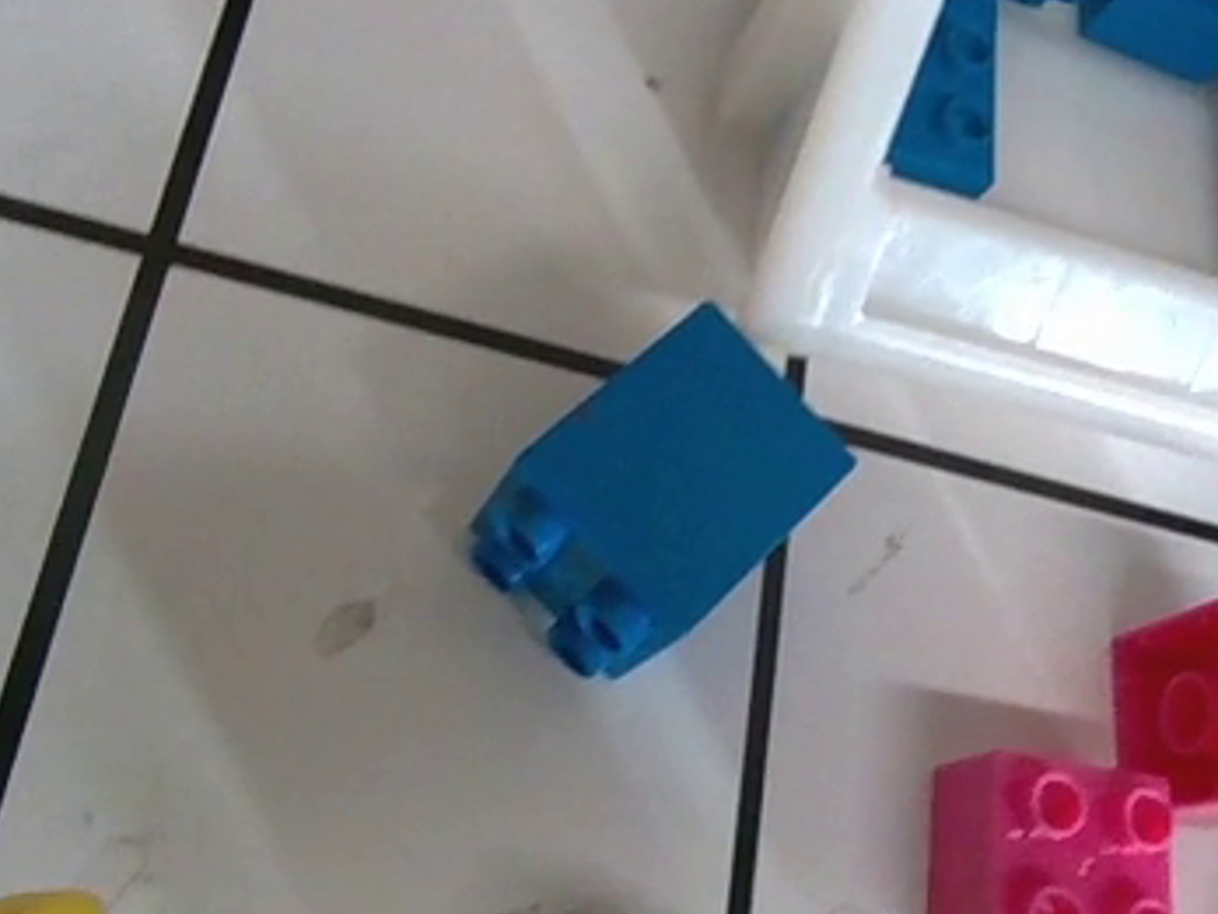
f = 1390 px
Which way, leftward or rightward in the camera's view, must the pink brick at pixel (1051, 852) be slid to knock into the blue lego at pixel (631, 520)?
Answer:
leftward
Which has fewer pixel columns between it and the image's right edge: the blue brick at pixel (1184, 12) or the blue lego at pixel (631, 520)?
Answer:
the blue brick
Which would a tape measure from the camera show a smaller reading for, the blue lego at pixel (631, 520) or the blue brick at pixel (1184, 12)?
Answer:
the blue lego
If something struck the blue brick at pixel (1184, 12) on its right as seen in the photo, would the blue brick at pixel (1184, 12) move toward the edge or the middle of the frame?
Answer:
the middle
